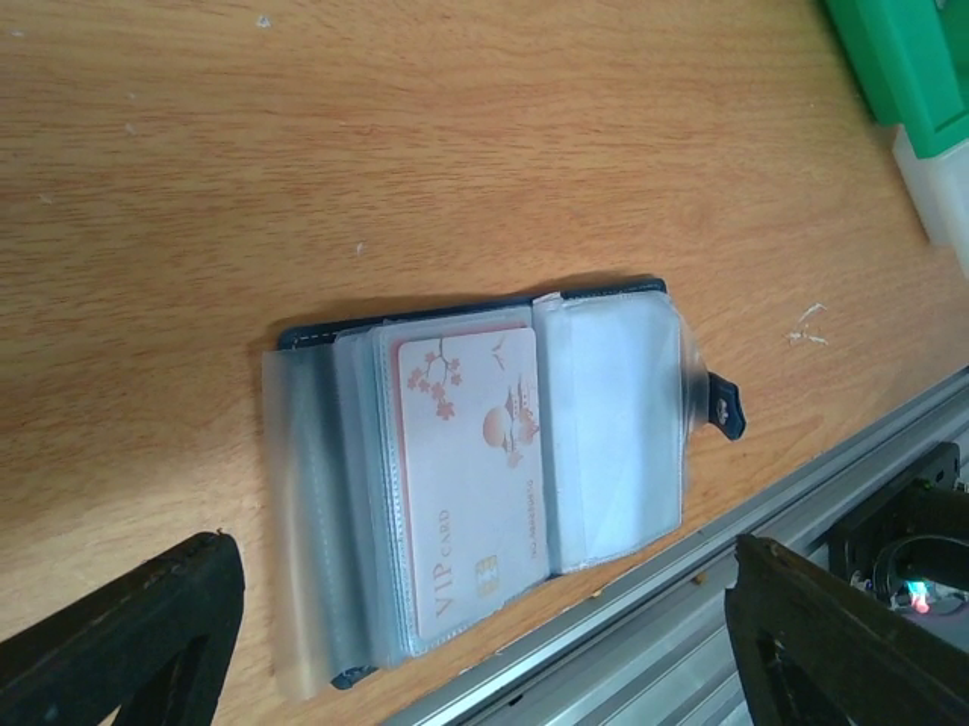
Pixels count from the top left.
How broad is the card holder at (418, 522), in centimetres? Round it. Spell it out.
Answer: nine centimetres
In the real world, how long is the pale credit card at (470, 449), in centimetres? Round it. Spell it out.
Answer: nine centimetres
Give me the depth of the card holder at (418, 522). [centimetres] Round it. Spell it out.
Answer: sixteen centimetres
Please report the distance between the lens and the pale credit card at (470, 449). [centimetres] Round it. Spell it out.
Answer: eighteen centimetres
